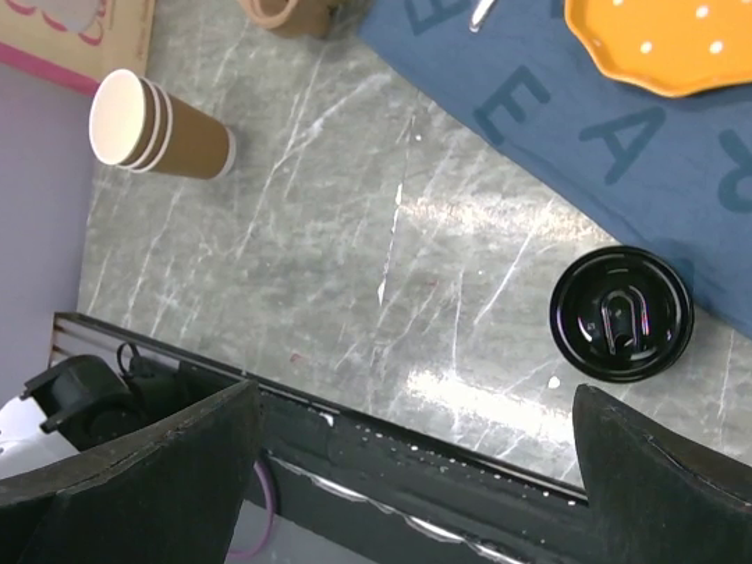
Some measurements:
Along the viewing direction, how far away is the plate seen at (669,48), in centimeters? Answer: It's roughly 37.5 centimeters from the lens.
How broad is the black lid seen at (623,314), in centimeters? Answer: That'd be about 9.0 centimeters.
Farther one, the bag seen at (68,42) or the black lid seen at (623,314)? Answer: The more distant is the bag.
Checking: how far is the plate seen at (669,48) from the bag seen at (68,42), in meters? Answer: 0.621 meters
